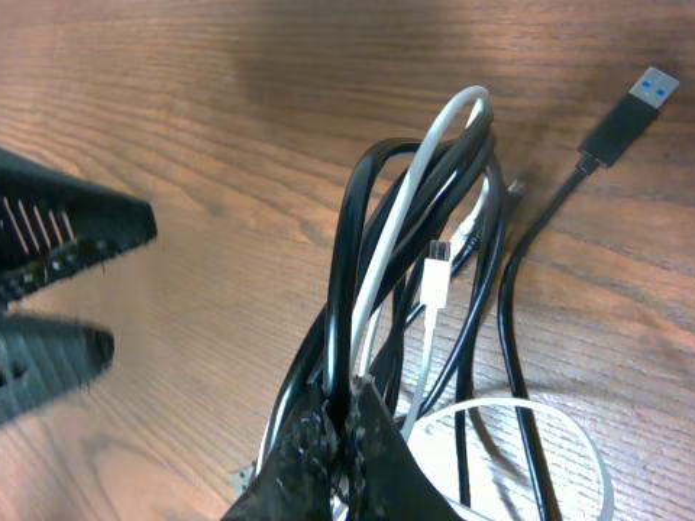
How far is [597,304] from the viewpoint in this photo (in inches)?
7.70

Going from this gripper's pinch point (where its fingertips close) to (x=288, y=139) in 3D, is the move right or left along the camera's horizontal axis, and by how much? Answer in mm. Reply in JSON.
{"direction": "left", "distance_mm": 32}

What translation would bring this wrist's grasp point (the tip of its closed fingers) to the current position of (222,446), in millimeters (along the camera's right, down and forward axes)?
(-77, 86, 207)

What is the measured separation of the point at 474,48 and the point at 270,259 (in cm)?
16.0

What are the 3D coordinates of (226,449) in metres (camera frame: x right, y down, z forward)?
(-0.078, 0.122, 0.300)

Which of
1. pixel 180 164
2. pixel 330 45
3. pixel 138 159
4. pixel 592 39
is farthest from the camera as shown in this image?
pixel 138 159

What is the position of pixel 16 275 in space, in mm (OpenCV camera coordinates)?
(-120, 6, 164)

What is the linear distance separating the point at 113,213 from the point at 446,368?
15.4cm

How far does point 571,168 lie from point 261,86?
19.3 cm

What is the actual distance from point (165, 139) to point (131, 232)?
21.2 cm

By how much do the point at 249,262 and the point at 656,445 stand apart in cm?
22.3

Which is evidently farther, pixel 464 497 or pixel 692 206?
pixel 464 497

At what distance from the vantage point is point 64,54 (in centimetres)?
43.4

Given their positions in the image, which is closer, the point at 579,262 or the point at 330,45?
the point at 579,262

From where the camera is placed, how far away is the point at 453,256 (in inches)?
8.83

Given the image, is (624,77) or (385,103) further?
(385,103)

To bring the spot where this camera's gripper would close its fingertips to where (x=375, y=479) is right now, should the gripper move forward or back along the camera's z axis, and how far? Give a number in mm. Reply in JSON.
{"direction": "back", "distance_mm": 35}

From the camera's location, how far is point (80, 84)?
41.5 centimetres

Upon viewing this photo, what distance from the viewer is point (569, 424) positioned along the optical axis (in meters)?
0.20

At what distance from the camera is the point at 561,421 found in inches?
7.90

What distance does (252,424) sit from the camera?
289 mm

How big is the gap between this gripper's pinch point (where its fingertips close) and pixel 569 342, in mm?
143

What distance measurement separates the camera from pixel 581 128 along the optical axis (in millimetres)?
202

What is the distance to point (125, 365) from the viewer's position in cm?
36.0

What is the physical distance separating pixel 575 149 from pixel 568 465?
0.13m

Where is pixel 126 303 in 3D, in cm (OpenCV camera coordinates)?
(-17.4, 3.4, 36.3)

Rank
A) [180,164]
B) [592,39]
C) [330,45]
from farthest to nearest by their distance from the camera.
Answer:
1. [180,164]
2. [330,45]
3. [592,39]
